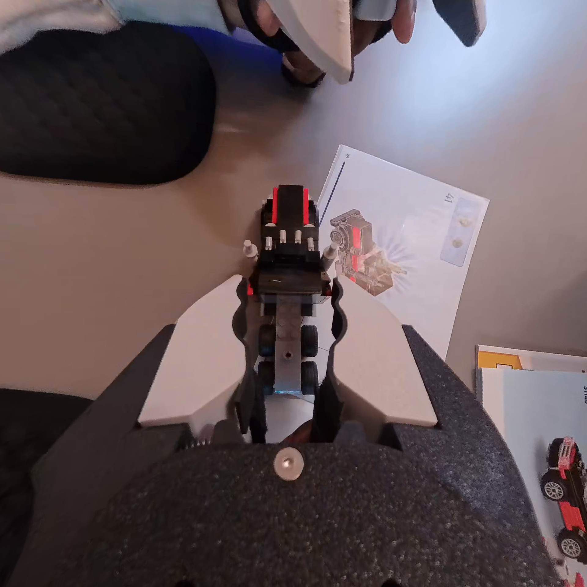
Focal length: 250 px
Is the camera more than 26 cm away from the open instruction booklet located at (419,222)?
No.
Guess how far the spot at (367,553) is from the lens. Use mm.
~40 mm.
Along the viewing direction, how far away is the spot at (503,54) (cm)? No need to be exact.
~22 cm.
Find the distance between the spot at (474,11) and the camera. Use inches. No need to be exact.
~4 in.
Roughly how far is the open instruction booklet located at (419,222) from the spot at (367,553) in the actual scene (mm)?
~204 mm.
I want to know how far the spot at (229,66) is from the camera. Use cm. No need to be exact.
~21 cm.
